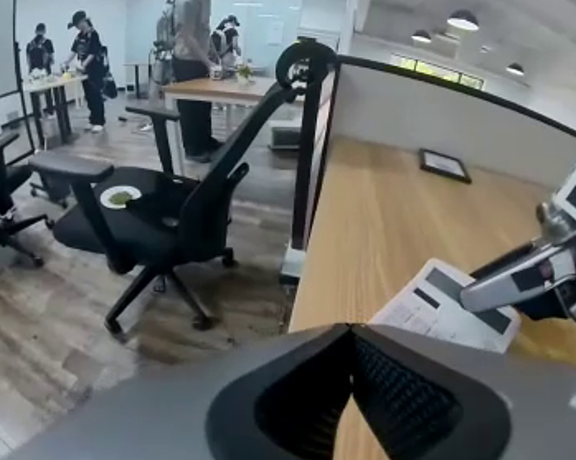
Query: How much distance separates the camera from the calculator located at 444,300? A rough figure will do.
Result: 0.2 metres
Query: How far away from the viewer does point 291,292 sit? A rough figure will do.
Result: 1.3 metres
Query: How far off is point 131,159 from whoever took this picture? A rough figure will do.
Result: 2.5 metres
